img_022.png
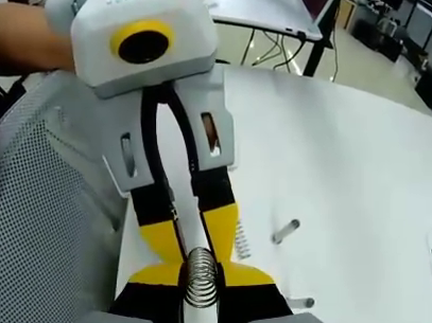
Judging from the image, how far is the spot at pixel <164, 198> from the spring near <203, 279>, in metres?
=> 0.052 m
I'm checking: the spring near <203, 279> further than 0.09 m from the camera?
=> yep
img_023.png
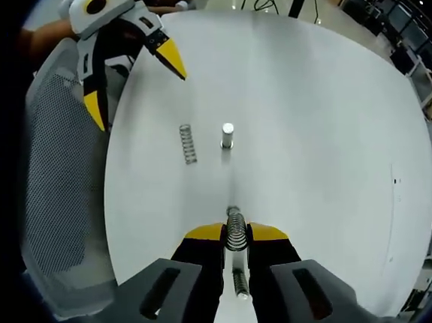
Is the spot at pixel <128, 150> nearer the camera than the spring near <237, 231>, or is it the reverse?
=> the spring near <237, 231>
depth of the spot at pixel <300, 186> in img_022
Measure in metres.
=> 0.333 m
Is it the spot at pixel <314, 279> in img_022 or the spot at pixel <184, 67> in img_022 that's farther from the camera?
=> the spot at pixel <314, 279> in img_022
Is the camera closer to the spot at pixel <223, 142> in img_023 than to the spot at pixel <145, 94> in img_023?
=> yep
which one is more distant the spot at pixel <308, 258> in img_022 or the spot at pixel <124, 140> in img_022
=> the spot at pixel <308, 258> in img_022
